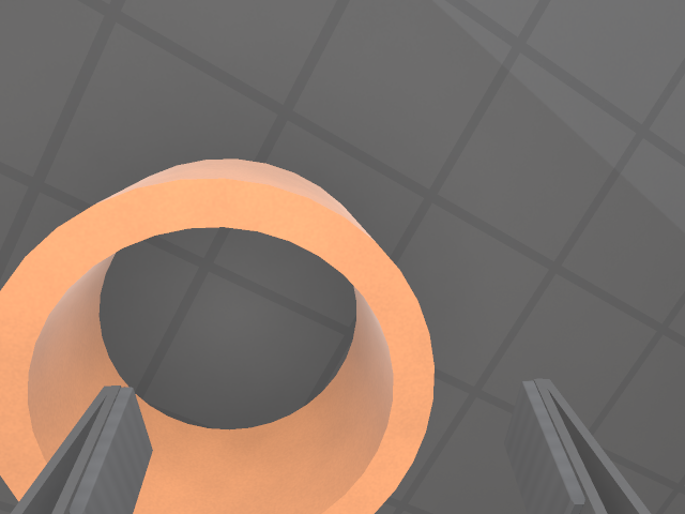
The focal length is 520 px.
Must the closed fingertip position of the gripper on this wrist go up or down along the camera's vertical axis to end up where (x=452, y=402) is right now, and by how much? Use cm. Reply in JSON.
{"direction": "down", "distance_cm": 2.1}

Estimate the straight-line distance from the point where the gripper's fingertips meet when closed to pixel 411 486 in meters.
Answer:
0.108

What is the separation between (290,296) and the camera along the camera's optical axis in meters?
0.158

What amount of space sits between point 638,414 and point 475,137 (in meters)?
0.120

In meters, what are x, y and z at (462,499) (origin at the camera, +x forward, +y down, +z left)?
(0.187, 0.087, -0.043)

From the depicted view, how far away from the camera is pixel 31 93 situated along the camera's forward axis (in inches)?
5.27

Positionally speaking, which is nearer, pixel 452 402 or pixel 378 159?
pixel 378 159

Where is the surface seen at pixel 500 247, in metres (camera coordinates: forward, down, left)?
(0.164, -0.003, -0.050)

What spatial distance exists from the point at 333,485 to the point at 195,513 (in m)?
0.036

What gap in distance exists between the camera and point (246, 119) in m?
0.143

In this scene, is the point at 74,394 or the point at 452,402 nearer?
the point at 74,394

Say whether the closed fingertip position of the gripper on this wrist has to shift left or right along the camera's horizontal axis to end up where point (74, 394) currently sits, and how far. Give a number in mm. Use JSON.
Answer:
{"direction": "left", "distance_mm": 64}

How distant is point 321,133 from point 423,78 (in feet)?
0.107

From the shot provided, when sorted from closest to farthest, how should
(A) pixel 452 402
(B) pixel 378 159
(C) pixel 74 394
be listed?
(C) pixel 74 394 → (B) pixel 378 159 → (A) pixel 452 402

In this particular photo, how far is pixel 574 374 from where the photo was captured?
18.0cm

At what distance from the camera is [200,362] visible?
0.159 metres

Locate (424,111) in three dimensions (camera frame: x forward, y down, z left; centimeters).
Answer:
(15.0, -4.2, -2.4)

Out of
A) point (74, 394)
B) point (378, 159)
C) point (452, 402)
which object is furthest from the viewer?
point (452, 402)

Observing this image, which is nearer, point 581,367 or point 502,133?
point 502,133

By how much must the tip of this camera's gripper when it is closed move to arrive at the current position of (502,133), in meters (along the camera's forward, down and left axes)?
(0.062, -0.065, -0.050)

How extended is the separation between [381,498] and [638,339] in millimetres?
113

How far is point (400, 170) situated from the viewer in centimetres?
15.3

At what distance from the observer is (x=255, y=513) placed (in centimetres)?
13.1

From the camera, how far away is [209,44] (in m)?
0.137

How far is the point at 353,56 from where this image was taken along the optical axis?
0.143 m

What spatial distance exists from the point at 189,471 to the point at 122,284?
56 millimetres

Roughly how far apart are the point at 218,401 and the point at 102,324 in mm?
42
